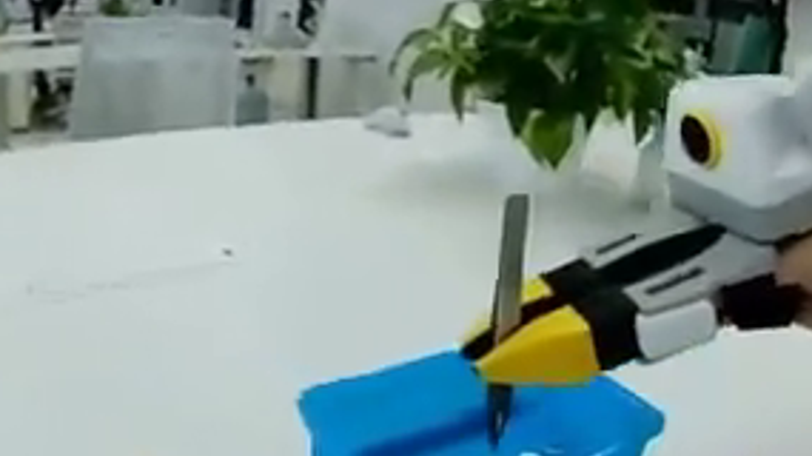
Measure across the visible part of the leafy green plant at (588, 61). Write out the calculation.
Actual size ≈ 31.7 cm
Edge pixels: (452, 98), (669, 40)
Size in pixels = √((669 − 452)² + (98 − 40)²) = 225 px
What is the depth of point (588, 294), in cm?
25.3
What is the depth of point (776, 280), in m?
0.237
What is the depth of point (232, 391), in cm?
36.3
